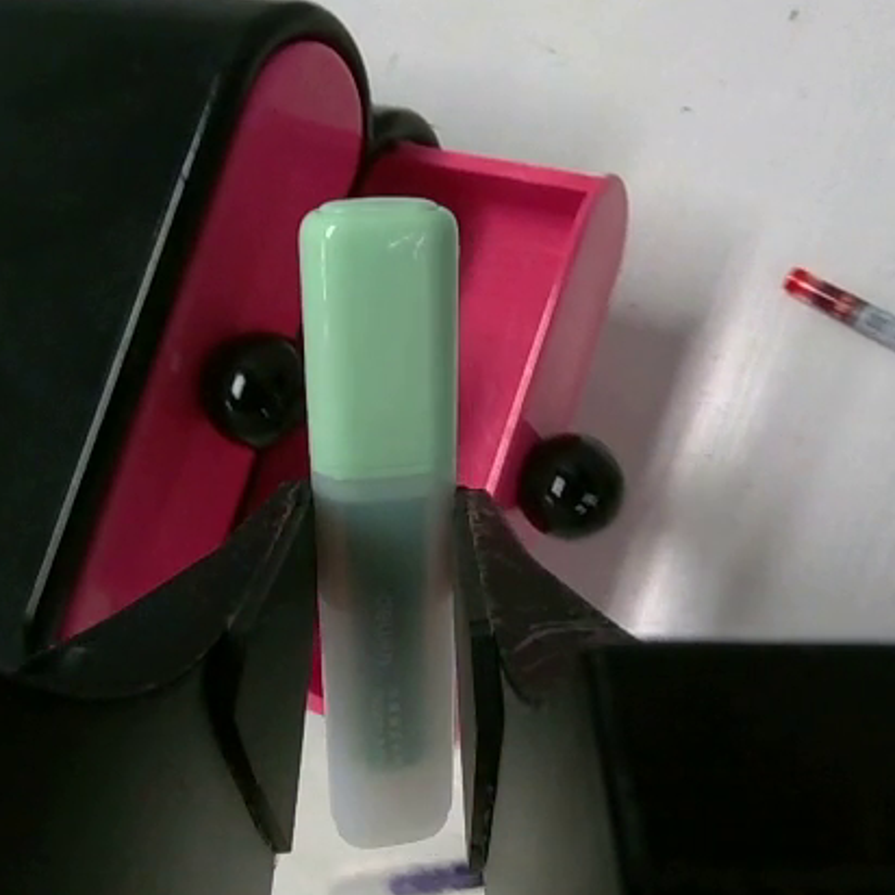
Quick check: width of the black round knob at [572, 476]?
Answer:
2.8 cm
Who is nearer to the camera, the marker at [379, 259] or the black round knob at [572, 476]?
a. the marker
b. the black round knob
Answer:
a
